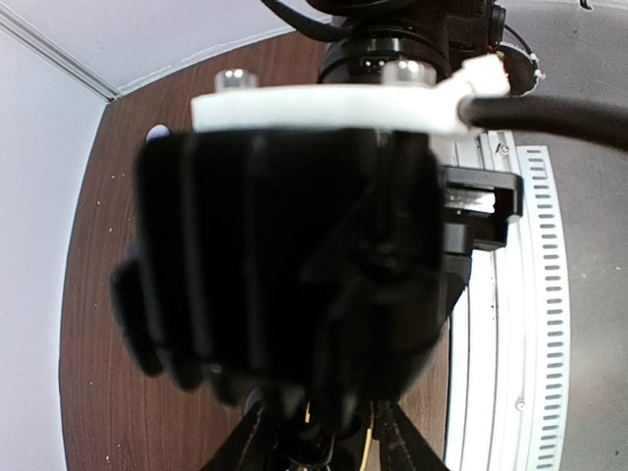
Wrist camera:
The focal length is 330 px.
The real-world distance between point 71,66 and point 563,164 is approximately 94 cm.
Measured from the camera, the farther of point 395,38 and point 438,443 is point 438,443.
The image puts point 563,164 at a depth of 30 cm.
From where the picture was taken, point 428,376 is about 30 cm away.
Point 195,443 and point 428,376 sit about 31 cm from each other.
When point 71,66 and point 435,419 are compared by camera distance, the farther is point 71,66.
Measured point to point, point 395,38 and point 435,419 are 32 cm apart.
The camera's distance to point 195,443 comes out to 37 cm.
